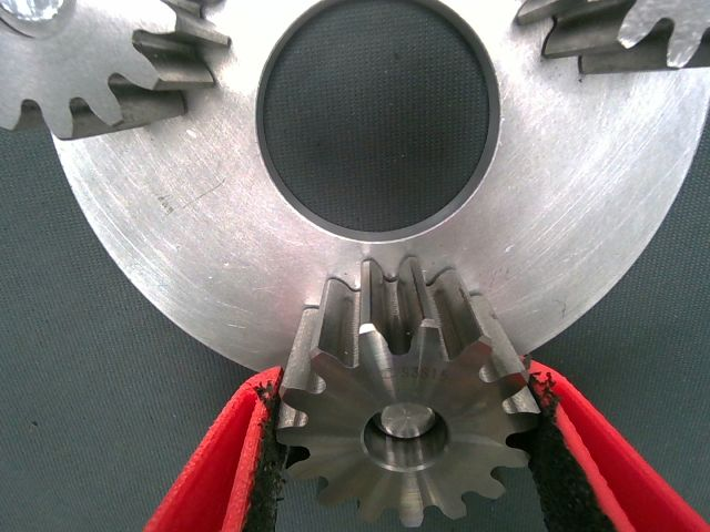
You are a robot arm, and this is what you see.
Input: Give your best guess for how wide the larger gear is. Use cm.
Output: I'd put it at 4.7 centimetres.
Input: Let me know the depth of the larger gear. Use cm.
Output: That's 8.5 centimetres.
